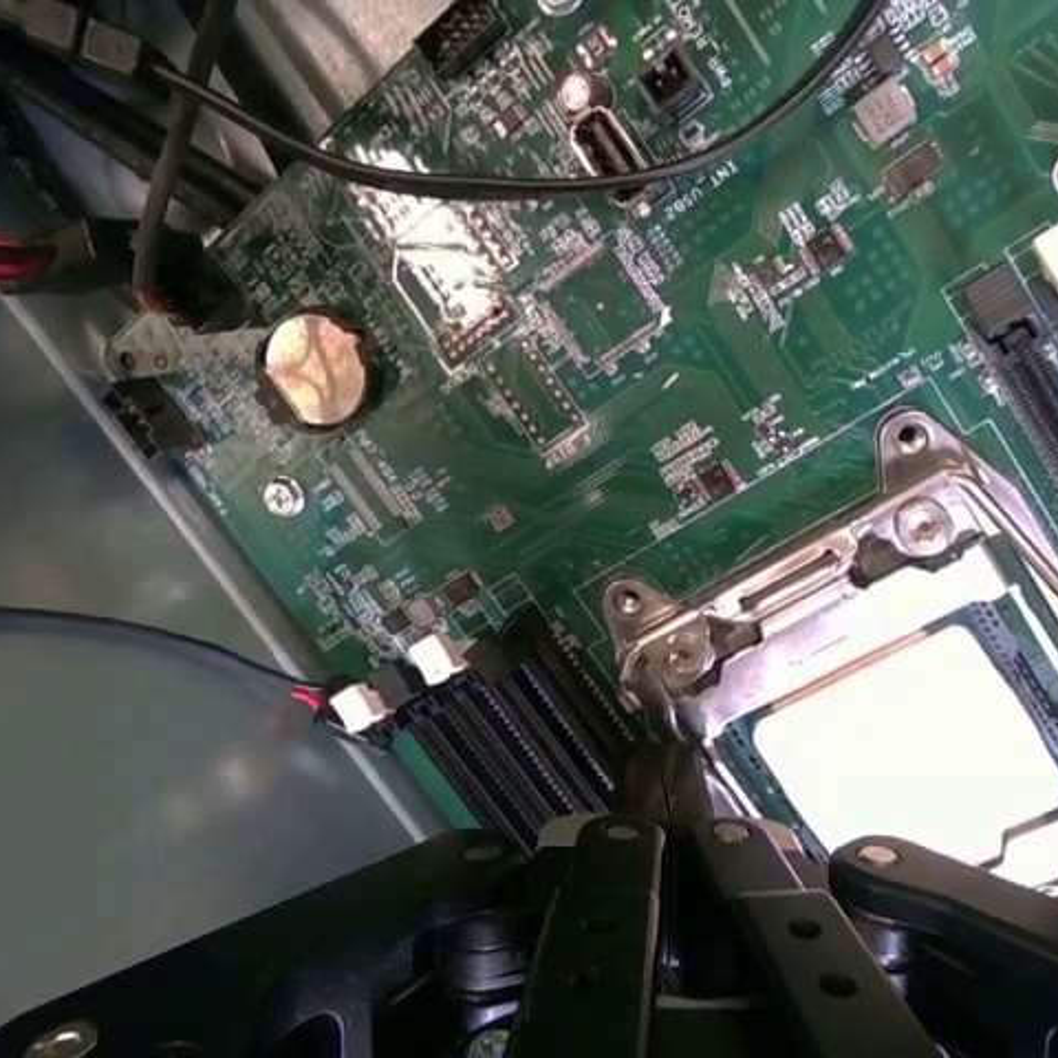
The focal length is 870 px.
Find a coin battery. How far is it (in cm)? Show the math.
Location: (311, 371)
Edge pixels: (290, 317), (356, 416)
Size in the image = √((356 − 290)² + (416 − 317)²) = 119 px
Physical size ≈ 2.1 cm
Depth = focal length × physical size / size in the image = 870 × 2.1 / 119 = 15.4 cm
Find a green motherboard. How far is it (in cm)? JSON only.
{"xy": [616, 287], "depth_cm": 14.4}
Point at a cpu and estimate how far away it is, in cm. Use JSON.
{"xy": [913, 739], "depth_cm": 14.8}
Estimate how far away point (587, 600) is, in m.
0.163
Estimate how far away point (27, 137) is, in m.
0.175
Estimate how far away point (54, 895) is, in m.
0.117
